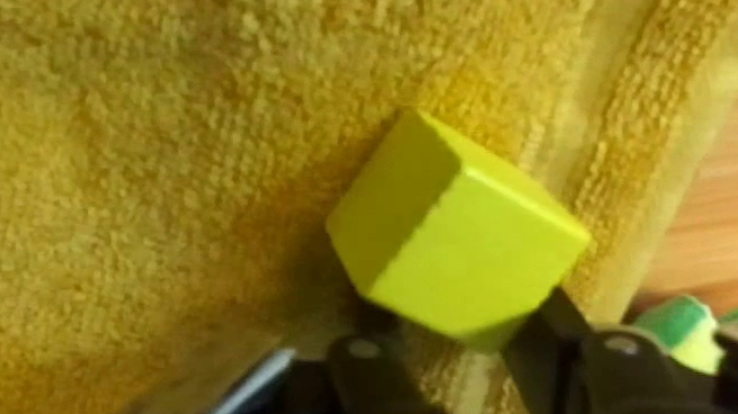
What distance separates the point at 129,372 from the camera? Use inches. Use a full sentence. Relative to the camera, the point at 129,372 sits at a depth of 6.6 inches.
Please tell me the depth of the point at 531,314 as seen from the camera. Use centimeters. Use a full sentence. Measured from the camera, the point at 531,314 is 15.2 centimeters away.
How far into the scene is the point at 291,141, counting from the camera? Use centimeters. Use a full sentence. In camera coordinates, the point at 291,141 has a depth of 15.1 centimeters.
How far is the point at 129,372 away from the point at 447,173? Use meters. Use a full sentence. A straight line from the point at 129,372 to the point at 447,173 would be 0.080 meters long.
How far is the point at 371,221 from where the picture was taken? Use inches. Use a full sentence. Looking through the camera, the point at 371,221 is about 5.9 inches away.
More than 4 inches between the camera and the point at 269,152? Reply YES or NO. YES.
